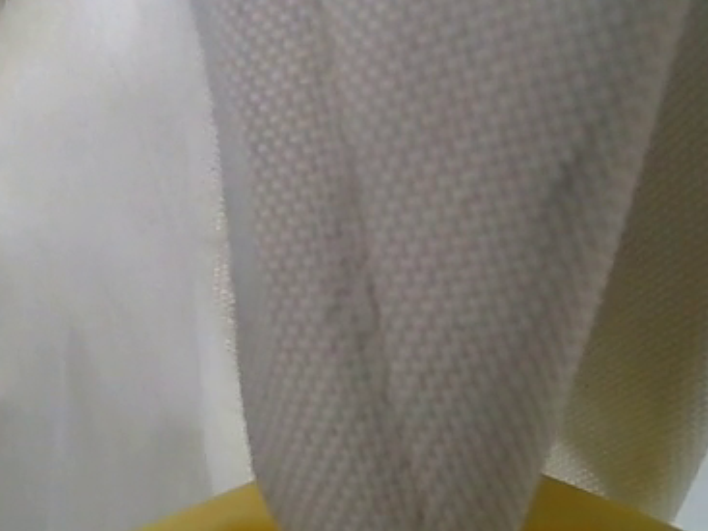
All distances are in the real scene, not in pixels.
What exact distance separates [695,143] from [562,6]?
36 mm

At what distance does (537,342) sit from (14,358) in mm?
242

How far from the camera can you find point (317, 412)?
58 mm

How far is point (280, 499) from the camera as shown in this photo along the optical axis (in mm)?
62

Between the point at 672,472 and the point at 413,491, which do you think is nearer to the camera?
the point at 413,491

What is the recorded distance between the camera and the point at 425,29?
51 mm

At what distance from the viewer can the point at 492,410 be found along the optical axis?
0.186ft

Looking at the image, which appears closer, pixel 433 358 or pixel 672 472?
pixel 433 358

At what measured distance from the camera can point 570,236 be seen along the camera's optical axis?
0.054 meters

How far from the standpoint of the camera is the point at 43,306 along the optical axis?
241 mm

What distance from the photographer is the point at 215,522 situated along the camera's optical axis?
0.073 meters

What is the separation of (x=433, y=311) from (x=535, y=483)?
0.057 feet

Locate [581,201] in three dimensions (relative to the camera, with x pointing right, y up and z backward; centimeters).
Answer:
(1.6, 0.5, -5.3)

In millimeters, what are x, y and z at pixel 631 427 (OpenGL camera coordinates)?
(33, -19, -91)

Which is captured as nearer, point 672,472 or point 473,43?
point 473,43

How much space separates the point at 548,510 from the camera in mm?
73

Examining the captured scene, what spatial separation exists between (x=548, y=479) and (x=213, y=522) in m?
0.034
